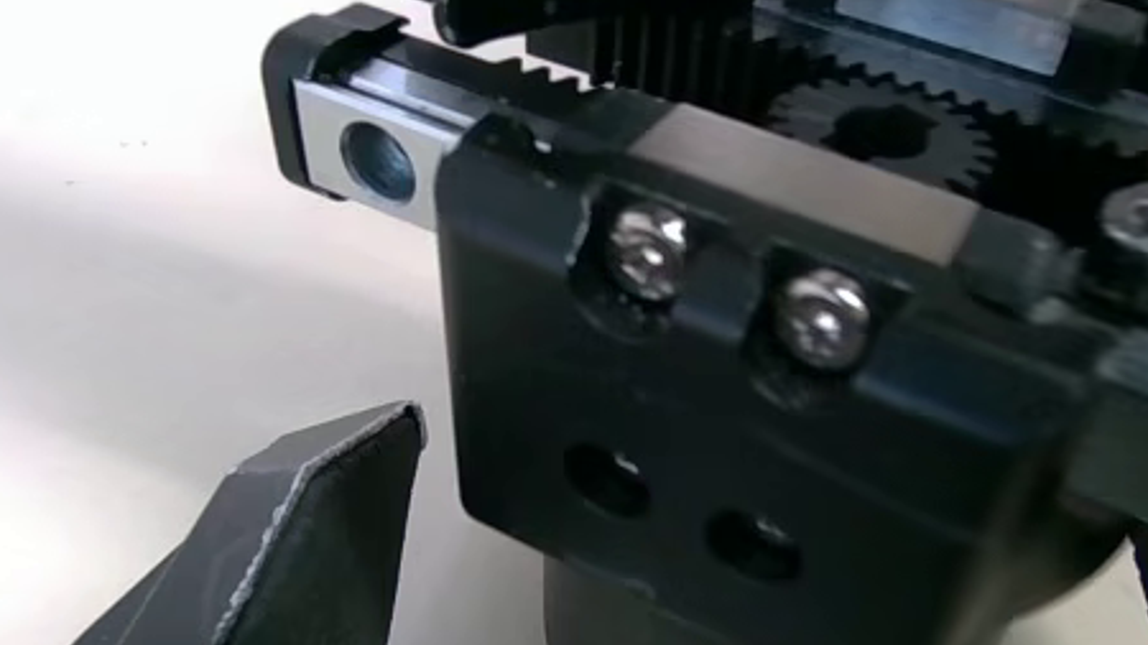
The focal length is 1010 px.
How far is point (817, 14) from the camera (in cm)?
8.4
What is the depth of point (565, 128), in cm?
6.0
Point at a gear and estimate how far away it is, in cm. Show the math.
Pixel: (886, 126)
Edge pixels: (789, 91), (994, 160)
Size in the image = √((994 − 789)² + (160 − 91)²) = 216 px
True size ≈ 1.6 cm
Distance from the camera = focal length × true size / size in the image = 1010 × 1.6 / 216 = 7.5 cm
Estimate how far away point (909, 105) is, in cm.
7.5
